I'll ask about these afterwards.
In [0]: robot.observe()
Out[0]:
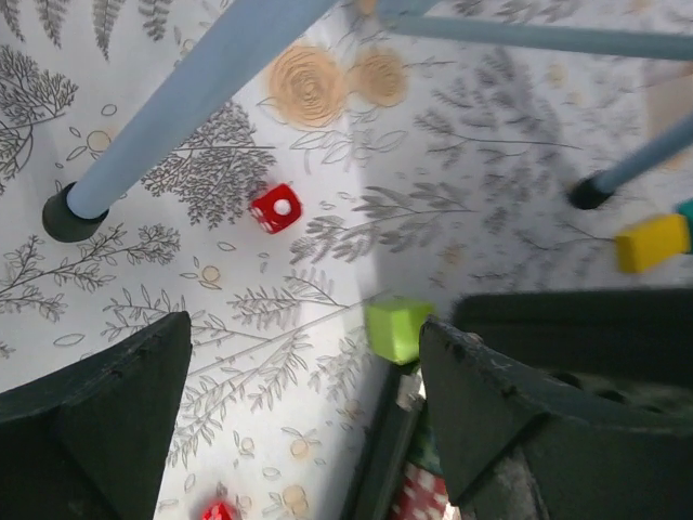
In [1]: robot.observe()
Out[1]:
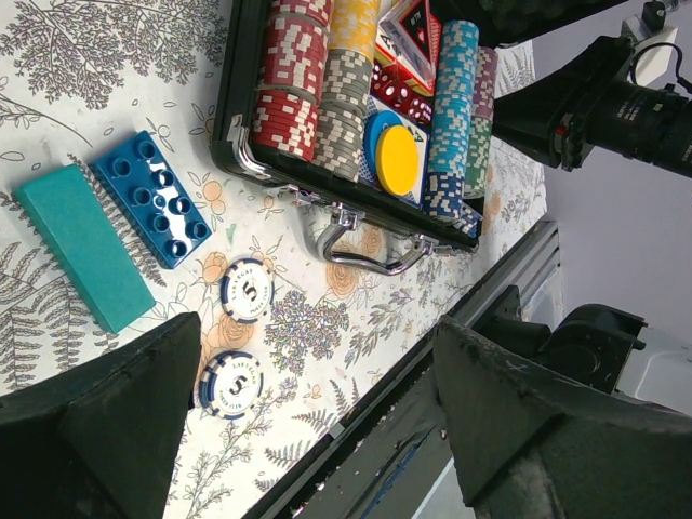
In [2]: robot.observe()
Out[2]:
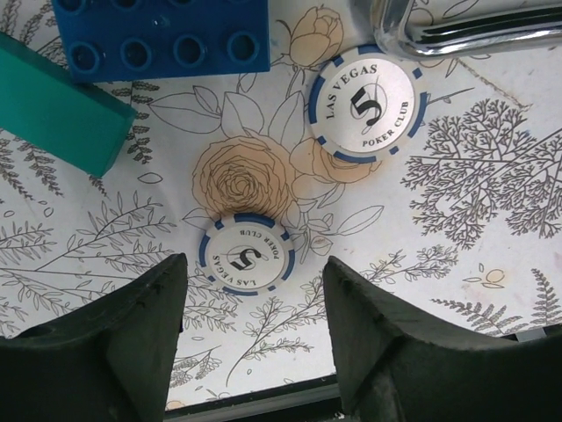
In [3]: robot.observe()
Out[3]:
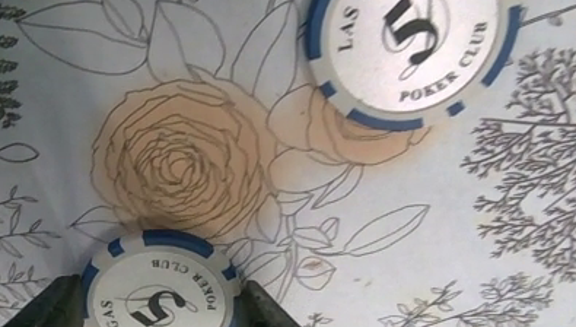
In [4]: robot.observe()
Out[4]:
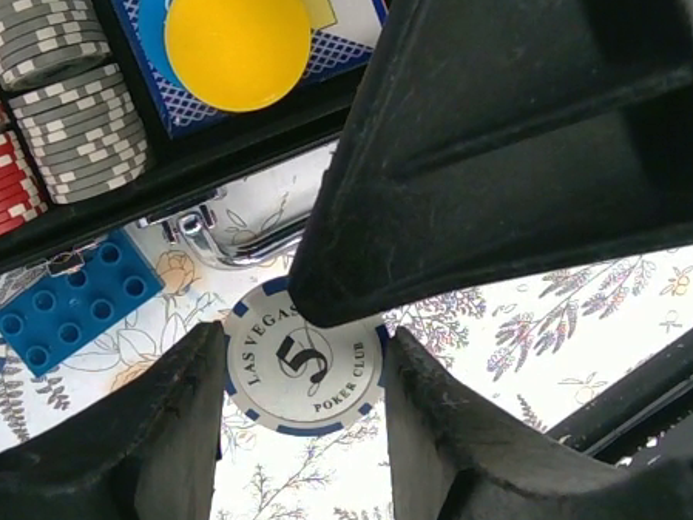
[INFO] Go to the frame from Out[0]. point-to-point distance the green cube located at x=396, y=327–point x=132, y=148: 5.5 inches
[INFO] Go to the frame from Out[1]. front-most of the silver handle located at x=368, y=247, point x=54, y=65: point x=54, y=65
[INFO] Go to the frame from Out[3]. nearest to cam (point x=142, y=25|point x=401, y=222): point x=142, y=25
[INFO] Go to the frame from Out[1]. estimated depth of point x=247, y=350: 11.3 inches
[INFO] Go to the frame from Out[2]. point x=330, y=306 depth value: 5.3 inches
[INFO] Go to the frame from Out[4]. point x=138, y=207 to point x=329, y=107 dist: 3.0 inches
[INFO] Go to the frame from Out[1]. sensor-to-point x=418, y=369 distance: 17.7 inches
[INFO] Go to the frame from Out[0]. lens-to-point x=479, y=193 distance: 10.6 inches
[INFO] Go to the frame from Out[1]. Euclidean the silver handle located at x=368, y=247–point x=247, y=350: 5.5 inches
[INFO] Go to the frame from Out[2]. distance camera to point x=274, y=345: 7.3 inches
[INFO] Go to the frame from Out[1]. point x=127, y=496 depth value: 3.6 inches
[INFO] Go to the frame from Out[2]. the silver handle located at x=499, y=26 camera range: 4.6 inches
